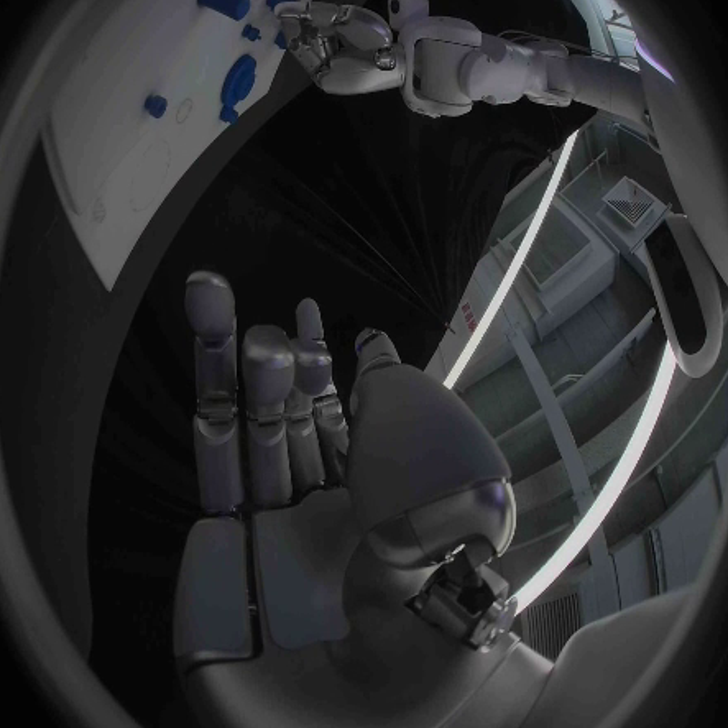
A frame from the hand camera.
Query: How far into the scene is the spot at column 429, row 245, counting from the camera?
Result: around 39.3 inches
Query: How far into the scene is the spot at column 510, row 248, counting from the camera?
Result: around 82.3 inches
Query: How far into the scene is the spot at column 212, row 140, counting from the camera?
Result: around 8.0 inches
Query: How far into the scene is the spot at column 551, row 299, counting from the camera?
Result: around 66.6 inches
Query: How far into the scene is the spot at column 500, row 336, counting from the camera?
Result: around 79.6 inches
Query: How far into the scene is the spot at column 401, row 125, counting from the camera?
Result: around 25.1 inches
